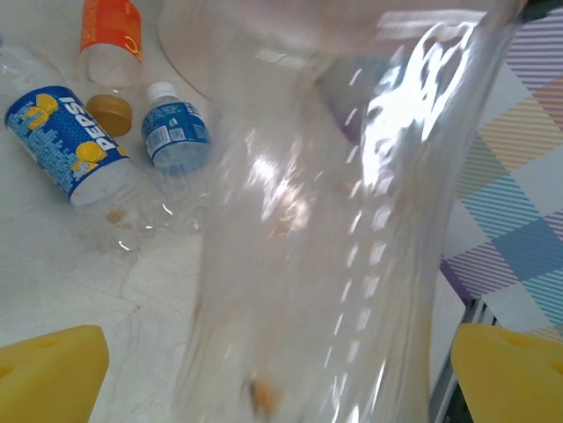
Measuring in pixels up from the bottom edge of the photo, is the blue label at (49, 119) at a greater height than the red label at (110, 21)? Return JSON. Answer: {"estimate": "no"}
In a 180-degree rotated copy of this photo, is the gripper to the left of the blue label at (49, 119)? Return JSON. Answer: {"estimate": "yes"}
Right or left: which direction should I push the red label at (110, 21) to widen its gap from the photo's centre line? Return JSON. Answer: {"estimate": "left"}
